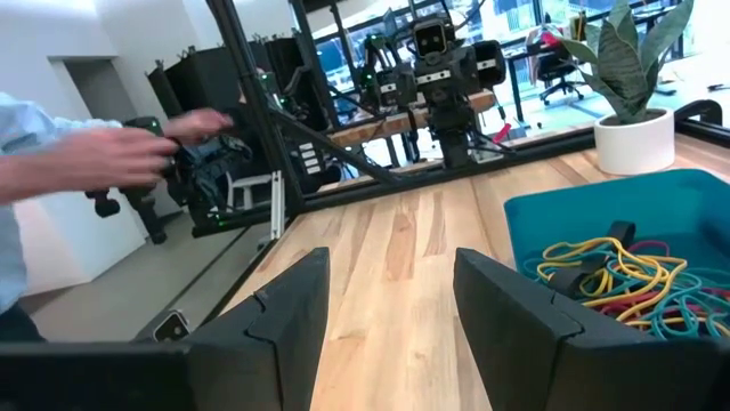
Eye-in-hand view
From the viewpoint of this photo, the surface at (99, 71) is 3825 millimetres away.
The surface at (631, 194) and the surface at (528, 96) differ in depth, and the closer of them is the surface at (631, 194).
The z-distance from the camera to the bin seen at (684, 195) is 370 millimetres.
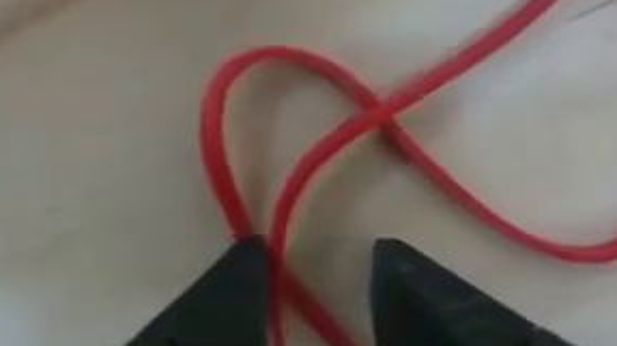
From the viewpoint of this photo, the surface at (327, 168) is 101 millimetres away.
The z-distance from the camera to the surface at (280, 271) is 105 millimetres.
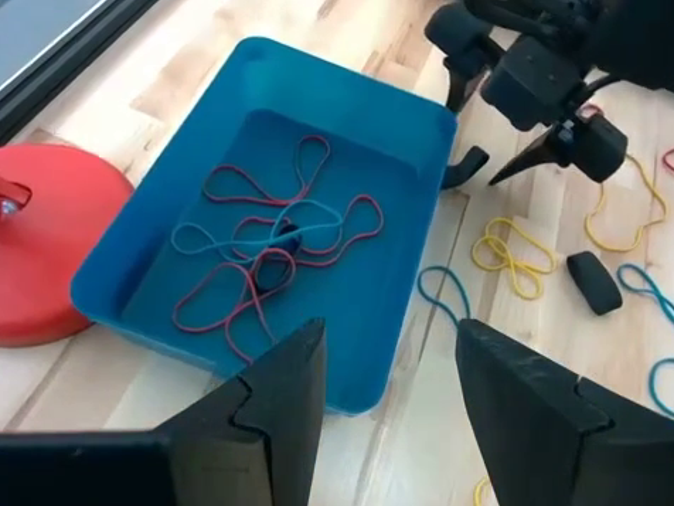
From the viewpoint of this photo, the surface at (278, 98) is 417 millimetres away.
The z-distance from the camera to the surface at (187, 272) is 343 millimetres.
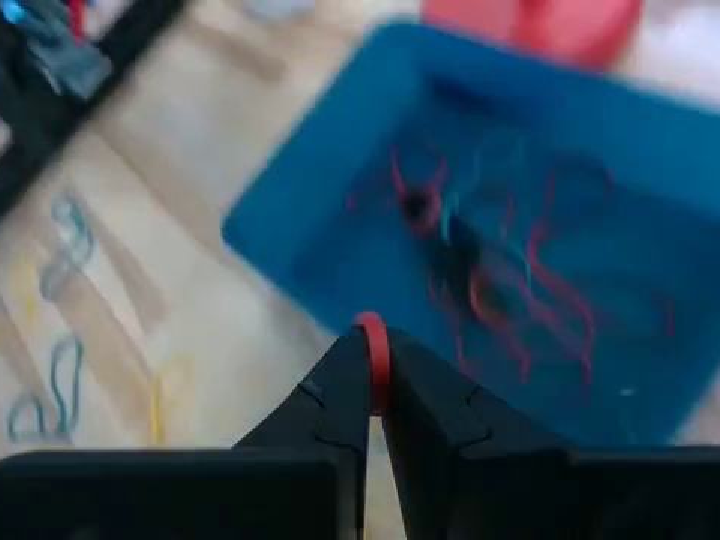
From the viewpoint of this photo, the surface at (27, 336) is 443 millimetres away.
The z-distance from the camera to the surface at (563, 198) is 300 millimetres.
